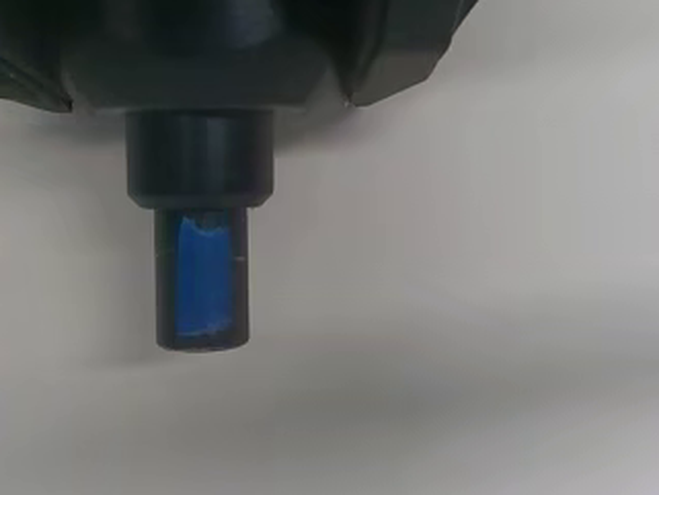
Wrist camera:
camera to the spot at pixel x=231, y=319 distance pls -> 9.8cm
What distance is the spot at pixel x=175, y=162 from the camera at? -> 9.0cm
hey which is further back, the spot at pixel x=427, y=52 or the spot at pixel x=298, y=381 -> the spot at pixel x=298, y=381
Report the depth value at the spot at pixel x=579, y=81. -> 10.7cm
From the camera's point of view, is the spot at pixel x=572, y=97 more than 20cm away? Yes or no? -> no
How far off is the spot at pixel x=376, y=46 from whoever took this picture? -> 8.1cm
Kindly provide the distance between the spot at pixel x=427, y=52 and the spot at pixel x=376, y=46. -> 0.5cm
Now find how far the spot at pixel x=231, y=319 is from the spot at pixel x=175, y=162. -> 2.1cm
